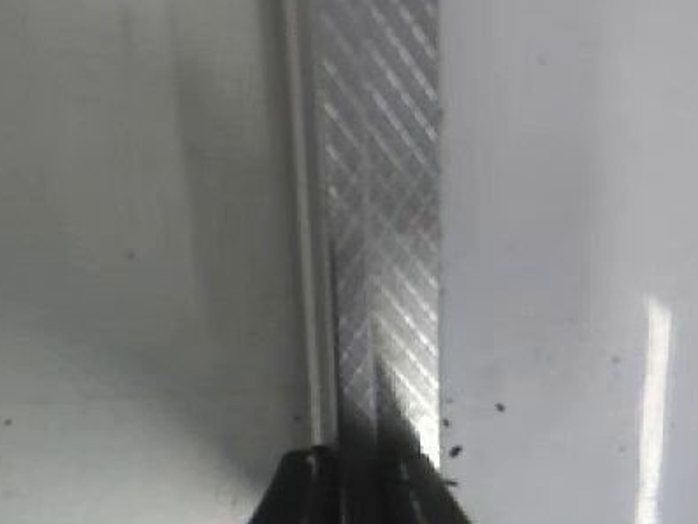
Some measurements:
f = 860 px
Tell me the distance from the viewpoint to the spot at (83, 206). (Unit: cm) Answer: The camera is 10.6 centimeters from the spot at (83, 206).
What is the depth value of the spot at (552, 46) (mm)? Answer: Somewhere near 116 millimeters.
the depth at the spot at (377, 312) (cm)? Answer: Its depth is about 10.9 centimeters.
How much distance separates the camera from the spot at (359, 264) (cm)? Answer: I'd say 10.6 centimeters.
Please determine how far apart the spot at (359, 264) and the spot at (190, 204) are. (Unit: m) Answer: Roughly 0.023 meters in a straight line.
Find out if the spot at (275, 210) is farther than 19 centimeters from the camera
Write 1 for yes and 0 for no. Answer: 0
